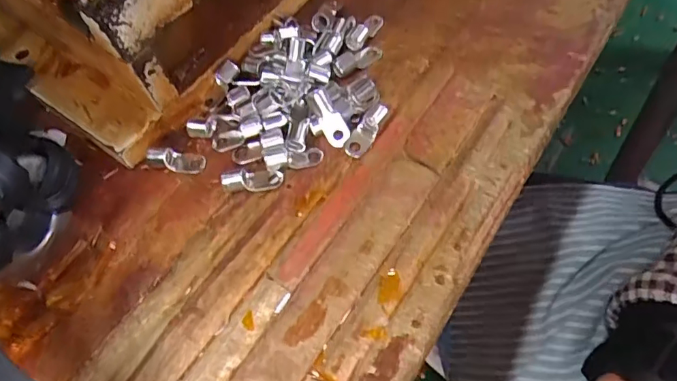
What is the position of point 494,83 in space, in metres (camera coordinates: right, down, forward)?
(0.086, -0.059, 0.291)

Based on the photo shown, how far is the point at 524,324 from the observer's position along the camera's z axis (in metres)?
0.444

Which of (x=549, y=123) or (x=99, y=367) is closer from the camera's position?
(x=99, y=367)

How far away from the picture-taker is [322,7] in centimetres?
33.7

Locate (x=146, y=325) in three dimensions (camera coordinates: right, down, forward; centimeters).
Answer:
(-9.3, 6.5, 25.2)

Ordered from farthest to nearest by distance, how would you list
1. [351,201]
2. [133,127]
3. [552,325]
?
[552,325] > [133,127] > [351,201]

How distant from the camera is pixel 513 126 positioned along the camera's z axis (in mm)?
274

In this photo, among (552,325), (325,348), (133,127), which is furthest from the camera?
(552,325)

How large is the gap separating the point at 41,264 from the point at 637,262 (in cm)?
38.9

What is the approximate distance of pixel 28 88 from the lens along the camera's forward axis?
0.328 m

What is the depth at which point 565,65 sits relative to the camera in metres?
0.290

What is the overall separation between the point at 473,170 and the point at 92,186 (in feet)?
0.692

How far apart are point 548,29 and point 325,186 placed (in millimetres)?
162

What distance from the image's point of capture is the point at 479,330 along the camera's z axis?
48.7cm

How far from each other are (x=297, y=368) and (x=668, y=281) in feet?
0.567

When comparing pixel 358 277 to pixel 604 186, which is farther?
pixel 604 186

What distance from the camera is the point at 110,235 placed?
280mm

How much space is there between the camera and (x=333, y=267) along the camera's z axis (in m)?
0.252

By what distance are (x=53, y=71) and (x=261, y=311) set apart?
21.3 cm

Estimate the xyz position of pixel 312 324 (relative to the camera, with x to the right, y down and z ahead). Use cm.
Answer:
(-1.2, 6.1, 23.8)

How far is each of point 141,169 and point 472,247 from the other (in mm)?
187

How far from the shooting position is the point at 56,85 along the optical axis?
324 millimetres

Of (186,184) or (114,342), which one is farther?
(186,184)
